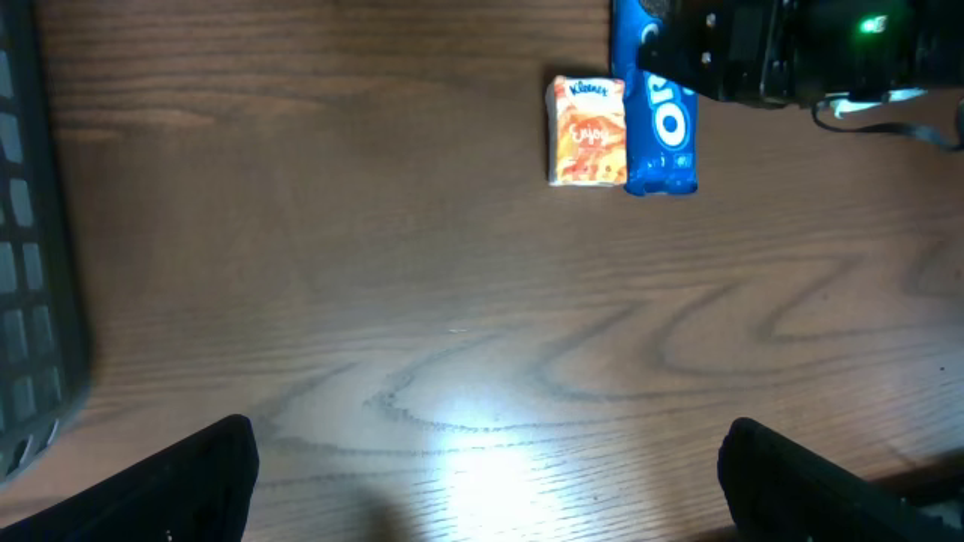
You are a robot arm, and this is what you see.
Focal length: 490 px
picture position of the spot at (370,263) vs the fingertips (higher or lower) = higher
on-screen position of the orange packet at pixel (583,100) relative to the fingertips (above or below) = above
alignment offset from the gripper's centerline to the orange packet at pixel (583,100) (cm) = right by 7 and up by 3
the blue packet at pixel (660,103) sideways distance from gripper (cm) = right by 12
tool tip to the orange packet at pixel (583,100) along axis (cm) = 28
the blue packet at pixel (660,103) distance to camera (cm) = 34
